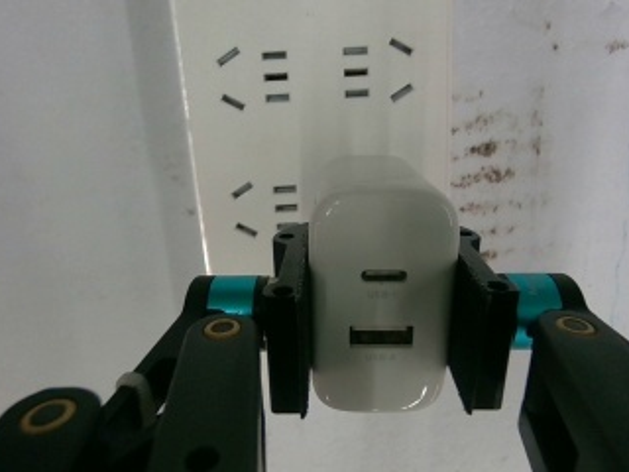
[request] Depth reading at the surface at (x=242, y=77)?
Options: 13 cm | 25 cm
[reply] 13 cm
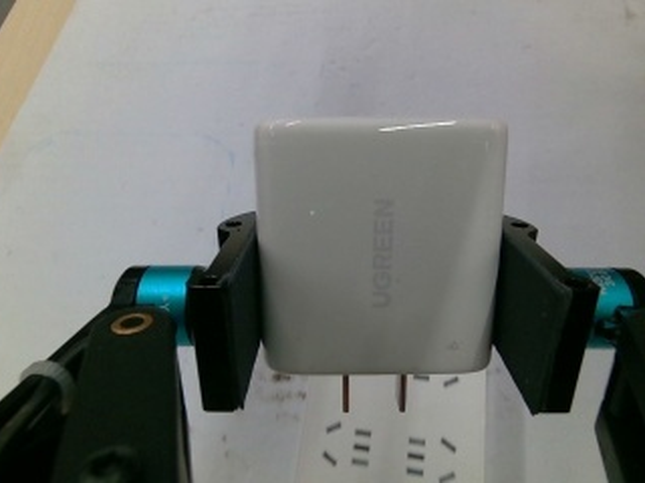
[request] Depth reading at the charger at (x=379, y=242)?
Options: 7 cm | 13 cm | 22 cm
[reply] 7 cm
